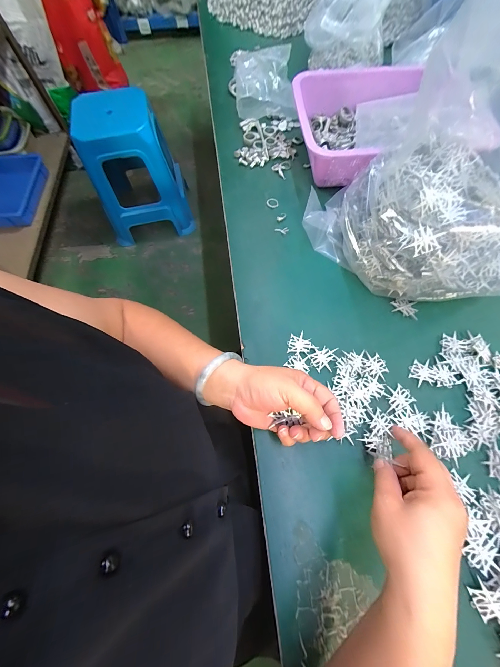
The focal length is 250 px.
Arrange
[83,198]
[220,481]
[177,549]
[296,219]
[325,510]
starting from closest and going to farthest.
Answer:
[177,549] → [220,481] → [325,510] → [296,219] → [83,198]

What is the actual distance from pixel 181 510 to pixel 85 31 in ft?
6.207

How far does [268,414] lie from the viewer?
27.1 cm

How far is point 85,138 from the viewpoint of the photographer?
0.898 metres

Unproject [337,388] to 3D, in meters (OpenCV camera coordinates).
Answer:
(0.109, 0.070, 0.318)

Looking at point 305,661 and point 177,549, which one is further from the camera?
point 305,661

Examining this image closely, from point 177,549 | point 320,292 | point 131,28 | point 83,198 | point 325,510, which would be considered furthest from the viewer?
point 131,28

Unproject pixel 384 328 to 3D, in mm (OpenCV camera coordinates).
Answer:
(190, -8, 358)

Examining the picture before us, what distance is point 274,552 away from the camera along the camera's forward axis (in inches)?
10.43

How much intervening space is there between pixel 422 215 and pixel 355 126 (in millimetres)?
311

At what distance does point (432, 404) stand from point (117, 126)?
4.056ft

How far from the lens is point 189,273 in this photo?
1251 millimetres

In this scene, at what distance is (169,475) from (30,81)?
1694 millimetres

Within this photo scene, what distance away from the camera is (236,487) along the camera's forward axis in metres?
0.293

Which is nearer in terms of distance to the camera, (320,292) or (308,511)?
(308,511)

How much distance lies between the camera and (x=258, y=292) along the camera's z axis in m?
0.383

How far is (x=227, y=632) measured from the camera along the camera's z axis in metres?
0.177

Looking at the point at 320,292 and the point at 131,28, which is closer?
the point at 320,292

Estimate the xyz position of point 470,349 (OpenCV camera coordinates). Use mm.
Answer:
(292, 21, 335)

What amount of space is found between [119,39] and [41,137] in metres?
1.234

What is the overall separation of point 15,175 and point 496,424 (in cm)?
182.9

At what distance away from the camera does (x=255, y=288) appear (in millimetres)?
386

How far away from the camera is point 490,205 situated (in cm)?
29.2
